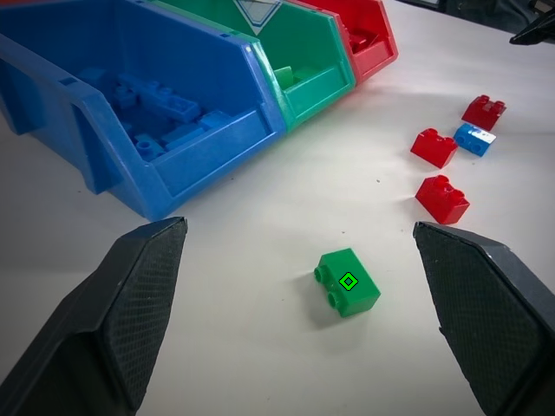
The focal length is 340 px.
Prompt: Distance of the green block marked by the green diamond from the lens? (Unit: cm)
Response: The distance from the camera to the green block marked by the green diamond comes out to 17.1 cm.

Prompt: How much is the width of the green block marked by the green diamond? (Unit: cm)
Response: The green block marked by the green diamond measures 2.4 cm across.

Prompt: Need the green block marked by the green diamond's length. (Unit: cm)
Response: The estimate for the length of the green block marked by the green diamond is 3.4 cm.

